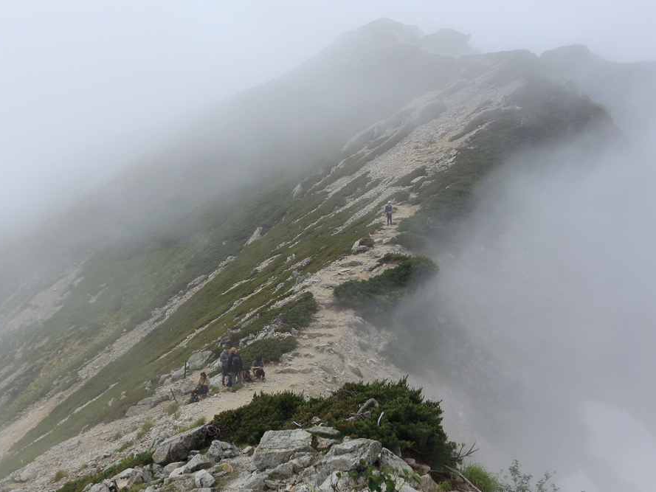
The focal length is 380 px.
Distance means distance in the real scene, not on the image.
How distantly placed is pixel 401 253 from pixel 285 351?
34.3 feet

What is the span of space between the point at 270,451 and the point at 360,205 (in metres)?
36.2

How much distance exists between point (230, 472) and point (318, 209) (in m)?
45.3

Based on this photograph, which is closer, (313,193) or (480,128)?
(480,128)

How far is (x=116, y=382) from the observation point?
32366 mm

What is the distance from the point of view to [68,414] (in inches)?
1264

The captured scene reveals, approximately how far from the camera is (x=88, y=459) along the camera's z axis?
16497 millimetres

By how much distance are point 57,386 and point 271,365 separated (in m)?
37.8

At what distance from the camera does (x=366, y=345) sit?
731 inches

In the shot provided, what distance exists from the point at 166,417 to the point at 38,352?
46.7 metres

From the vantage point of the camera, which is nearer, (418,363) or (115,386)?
(418,363)

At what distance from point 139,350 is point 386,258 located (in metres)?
30.6

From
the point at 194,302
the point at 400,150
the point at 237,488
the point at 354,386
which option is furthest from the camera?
the point at 400,150

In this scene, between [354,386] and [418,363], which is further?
[418,363]

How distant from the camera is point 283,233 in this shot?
51.9 meters

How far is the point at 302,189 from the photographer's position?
6774 cm

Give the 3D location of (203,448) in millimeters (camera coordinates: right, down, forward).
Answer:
(-3302, 5392, 10207)

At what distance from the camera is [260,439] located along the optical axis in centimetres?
948

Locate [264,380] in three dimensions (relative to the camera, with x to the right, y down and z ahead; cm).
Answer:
(-265, 568, 1610)

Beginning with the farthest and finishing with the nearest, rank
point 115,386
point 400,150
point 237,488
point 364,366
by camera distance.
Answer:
point 400,150 > point 115,386 > point 364,366 > point 237,488

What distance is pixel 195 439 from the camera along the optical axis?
1034 cm

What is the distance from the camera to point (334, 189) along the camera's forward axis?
5802 cm

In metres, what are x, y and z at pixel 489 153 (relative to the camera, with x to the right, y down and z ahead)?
(16.41, -9.35, 38.18)
